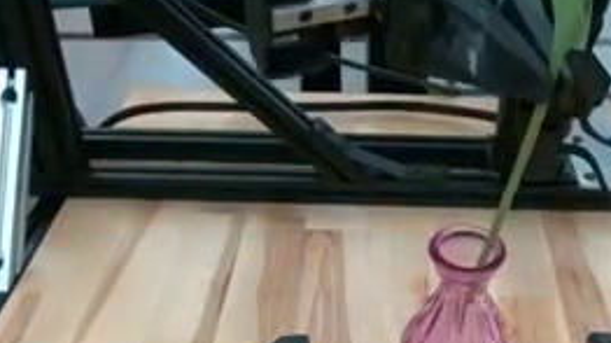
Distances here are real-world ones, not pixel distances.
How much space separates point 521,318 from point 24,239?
0.354 meters

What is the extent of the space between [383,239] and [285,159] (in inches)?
4.42

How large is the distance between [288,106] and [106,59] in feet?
1.064

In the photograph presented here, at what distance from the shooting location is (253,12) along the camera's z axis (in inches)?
12.48

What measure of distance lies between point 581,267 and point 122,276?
0.317 m

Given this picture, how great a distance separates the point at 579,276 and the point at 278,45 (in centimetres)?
29.3

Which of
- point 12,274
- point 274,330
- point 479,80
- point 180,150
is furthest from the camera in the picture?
point 180,150

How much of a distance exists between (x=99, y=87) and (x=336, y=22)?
1.567ft

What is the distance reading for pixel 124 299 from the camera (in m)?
0.500

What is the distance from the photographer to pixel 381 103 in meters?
0.684

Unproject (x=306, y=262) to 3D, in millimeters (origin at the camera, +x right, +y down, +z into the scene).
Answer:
(2, 64, 524)

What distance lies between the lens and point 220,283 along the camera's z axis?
509 millimetres

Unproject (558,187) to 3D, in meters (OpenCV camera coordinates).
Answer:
(0.193, 0.012, 0.558)

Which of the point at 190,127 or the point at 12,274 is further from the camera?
the point at 190,127

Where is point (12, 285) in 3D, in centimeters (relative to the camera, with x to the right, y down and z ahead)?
(-19.5, 7.7, 51.7)

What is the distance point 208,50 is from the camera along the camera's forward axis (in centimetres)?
52.4

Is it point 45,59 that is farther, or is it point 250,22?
point 45,59

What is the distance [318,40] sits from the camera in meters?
0.329

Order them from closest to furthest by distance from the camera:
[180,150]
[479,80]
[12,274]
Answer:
[479,80], [12,274], [180,150]

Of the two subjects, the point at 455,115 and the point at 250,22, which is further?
the point at 455,115

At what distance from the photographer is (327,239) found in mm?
546

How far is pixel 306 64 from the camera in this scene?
1.093ft

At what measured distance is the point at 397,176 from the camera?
569mm
